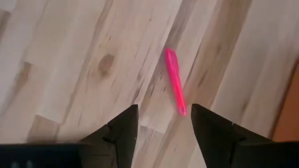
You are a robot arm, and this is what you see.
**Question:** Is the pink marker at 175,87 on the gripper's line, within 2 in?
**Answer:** yes

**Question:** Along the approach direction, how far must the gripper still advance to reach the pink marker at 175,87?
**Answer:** 3.4 in

